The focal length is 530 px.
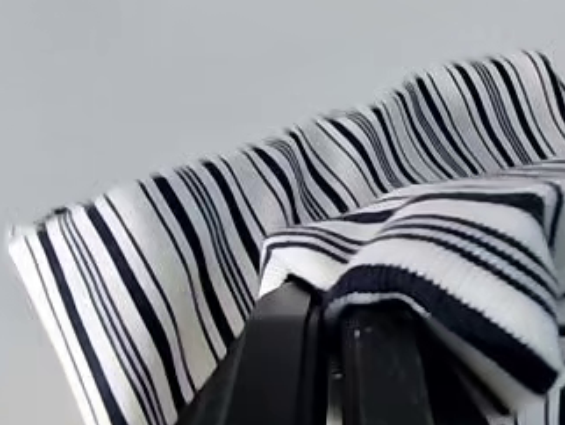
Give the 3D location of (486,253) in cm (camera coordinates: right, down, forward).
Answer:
(2.9, 0.6, 7.2)

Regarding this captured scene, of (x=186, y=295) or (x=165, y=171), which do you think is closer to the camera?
(x=186, y=295)

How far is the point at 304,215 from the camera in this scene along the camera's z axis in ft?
0.57

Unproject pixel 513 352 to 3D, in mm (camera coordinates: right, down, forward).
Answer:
(30, 18, 65)

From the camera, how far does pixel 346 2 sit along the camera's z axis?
0.32m

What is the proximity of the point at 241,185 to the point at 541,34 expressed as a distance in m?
0.26

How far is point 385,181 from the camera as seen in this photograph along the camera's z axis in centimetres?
19.5

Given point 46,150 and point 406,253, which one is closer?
point 406,253

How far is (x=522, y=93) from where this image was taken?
241mm

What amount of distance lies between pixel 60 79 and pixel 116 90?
0.070ft

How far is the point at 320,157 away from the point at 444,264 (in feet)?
0.42

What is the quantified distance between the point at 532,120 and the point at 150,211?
173 millimetres

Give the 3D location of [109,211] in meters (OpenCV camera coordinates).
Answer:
(-0.050, 0.000, 0.163)

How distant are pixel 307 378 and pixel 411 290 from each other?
1.9 cm

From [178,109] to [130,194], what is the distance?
0.08 m

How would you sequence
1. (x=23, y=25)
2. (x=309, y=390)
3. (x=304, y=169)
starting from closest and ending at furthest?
(x=309, y=390) → (x=304, y=169) → (x=23, y=25)

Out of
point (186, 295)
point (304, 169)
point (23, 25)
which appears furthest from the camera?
point (23, 25)

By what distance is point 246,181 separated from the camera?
0.18 meters

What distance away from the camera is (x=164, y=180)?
0.558 feet

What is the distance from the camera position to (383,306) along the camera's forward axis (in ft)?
0.23

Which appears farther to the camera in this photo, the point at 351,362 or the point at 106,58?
the point at 106,58

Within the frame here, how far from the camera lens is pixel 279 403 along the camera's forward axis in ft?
0.20

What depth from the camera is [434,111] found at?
22.9 cm
